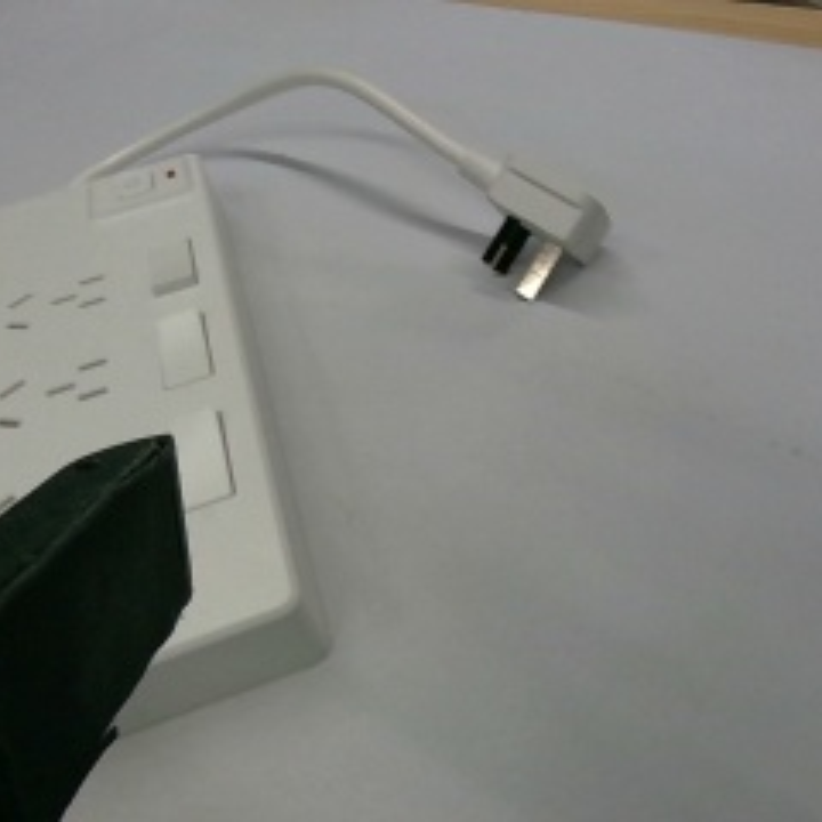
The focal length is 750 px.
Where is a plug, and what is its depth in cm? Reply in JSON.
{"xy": [549, 207], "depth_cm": 22.7}
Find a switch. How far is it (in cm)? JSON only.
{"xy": [207, 470], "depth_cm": 18.1}
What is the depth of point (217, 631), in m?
0.153
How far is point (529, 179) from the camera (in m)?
0.230
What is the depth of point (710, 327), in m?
0.228
